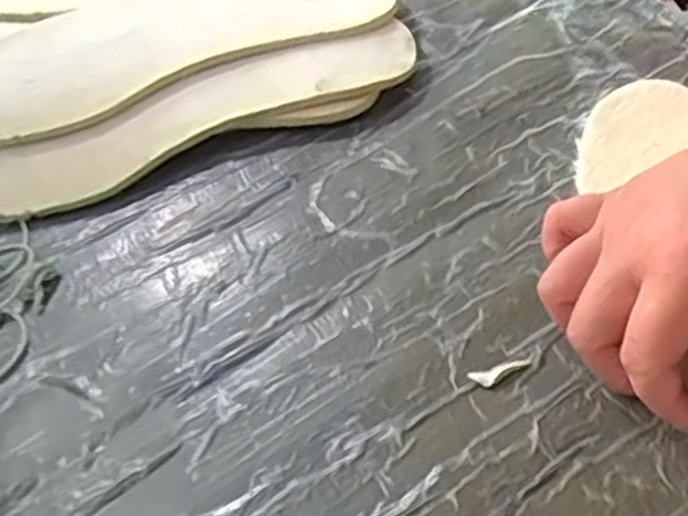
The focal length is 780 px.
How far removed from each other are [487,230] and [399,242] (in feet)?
0.138

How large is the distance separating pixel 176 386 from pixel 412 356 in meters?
0.102

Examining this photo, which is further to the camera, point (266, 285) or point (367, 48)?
point (367, 48)

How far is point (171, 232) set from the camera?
0.406 meters

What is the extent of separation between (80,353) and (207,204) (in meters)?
0.090

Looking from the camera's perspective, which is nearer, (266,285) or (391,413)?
(391,413)

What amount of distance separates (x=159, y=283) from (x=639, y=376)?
0.745ft

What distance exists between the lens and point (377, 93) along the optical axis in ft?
1.368

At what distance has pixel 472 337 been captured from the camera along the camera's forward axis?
33.5cm

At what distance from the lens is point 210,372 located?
1.175ft

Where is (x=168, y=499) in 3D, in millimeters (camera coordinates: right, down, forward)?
(-65, 93, 329)

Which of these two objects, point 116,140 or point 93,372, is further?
point 116,140

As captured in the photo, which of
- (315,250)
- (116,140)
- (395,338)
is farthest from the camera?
(116,140)

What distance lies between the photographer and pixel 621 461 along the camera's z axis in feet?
0.955

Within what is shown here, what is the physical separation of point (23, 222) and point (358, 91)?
0.582 ft

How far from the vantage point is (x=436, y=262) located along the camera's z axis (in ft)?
1.183

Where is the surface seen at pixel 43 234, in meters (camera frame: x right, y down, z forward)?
(-0.144, -0.012, 0.421)

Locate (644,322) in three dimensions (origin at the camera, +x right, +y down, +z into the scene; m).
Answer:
(0.104, 0.023, 0.260)

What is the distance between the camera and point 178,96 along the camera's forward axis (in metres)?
0.433

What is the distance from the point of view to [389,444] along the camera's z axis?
1.049ft

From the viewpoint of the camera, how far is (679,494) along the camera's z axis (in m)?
0.280

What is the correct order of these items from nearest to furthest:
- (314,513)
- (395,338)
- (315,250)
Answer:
(314,513)
(395,338)
(315,250)

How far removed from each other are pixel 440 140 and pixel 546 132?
55 mm
